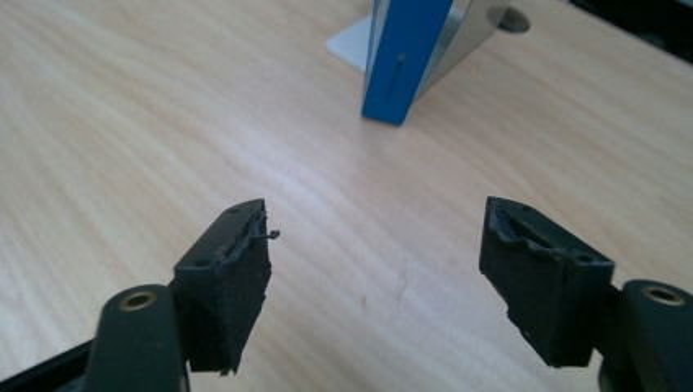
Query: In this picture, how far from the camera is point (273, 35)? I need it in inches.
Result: 10.4 inches.
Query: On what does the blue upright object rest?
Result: On the wood-grain surface
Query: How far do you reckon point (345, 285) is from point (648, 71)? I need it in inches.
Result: 13.3 inches.
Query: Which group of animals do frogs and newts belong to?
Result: Amphibians
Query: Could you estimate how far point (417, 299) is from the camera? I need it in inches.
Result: 6.8 inches.
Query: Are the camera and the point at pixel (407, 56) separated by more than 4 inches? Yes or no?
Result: Yes.
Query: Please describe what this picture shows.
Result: A pair of black gripper fingers is held open above a light wood-grain surface, with a blue and silver-grey upright object standing near the top.
